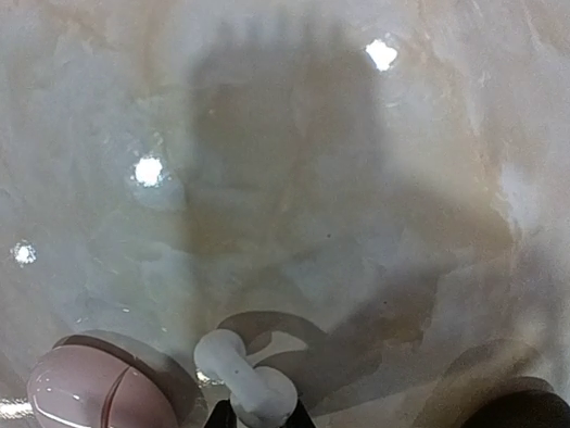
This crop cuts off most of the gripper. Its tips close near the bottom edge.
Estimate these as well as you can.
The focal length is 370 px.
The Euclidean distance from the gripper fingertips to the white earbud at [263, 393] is 0.8 in.
